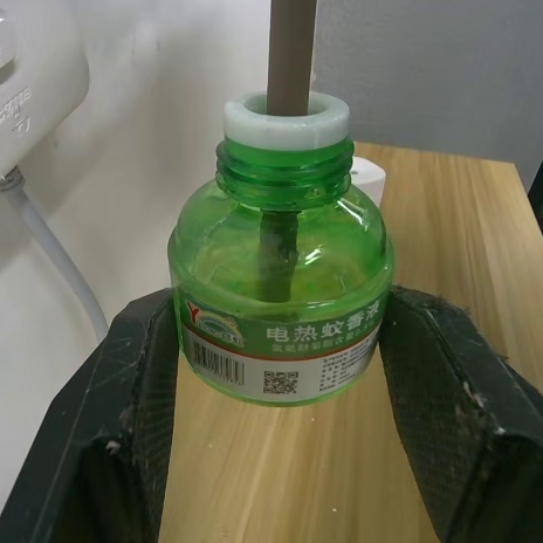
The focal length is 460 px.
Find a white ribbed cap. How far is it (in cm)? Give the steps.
Location: (247, 126)
Opposite edges: (224, 121), (348, 121)
Span in pixels = 348 − 224 = 124 px
Actual span ≈ 2.0 cm
Distance from the camera = focal length × actual span / span in pixels = 460 × 2.0 / 124 = 7.4 cm
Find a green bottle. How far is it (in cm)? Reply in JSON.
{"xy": [281, 261], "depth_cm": 7.9}
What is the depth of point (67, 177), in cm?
21.1
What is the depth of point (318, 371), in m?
0.084
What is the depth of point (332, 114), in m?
0.074
